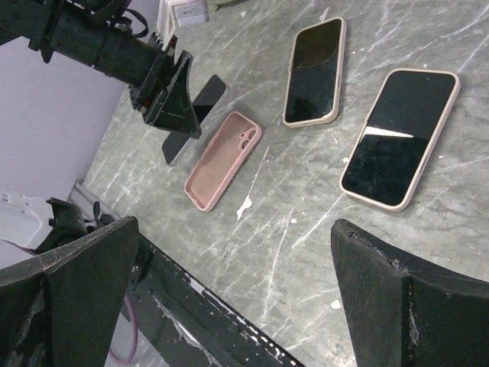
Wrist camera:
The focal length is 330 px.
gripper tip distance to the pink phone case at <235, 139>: 0.37 m
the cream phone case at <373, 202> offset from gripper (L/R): right: 0.13 m
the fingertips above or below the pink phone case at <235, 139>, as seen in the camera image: below
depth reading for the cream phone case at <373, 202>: 0.34 m
